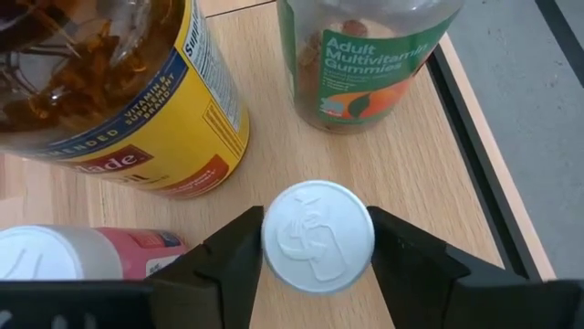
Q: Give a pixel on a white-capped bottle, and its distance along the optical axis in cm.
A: 318,235, 8.6 cm
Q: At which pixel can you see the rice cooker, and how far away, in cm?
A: Not in this picture.
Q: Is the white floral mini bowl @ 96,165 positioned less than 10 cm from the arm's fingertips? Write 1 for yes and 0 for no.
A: Not in frame.
